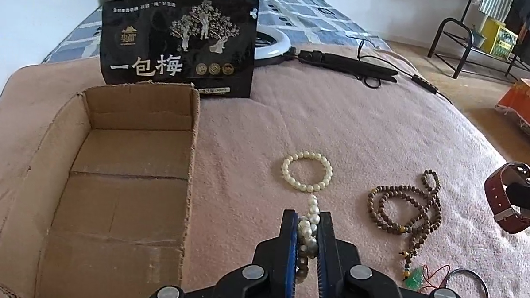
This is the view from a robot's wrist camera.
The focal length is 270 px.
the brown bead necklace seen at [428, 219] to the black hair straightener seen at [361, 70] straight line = 13.9 inches.
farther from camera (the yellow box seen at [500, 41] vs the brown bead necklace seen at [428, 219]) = The yellow box.
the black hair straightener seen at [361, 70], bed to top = 1.1 inches.
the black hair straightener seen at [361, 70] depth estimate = 21.1 inches.
